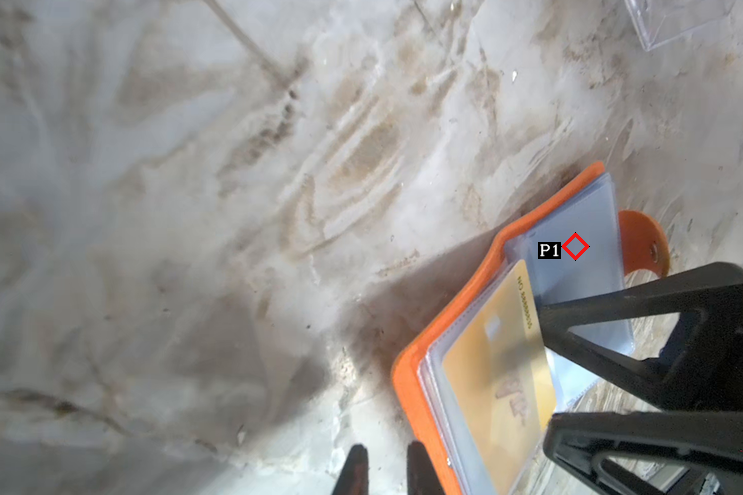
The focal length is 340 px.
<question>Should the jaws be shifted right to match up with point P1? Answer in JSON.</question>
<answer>{"estimate": true}</answer>
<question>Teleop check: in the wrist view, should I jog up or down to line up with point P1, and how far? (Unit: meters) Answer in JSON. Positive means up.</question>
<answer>{"up_m": 0.025}</answer>
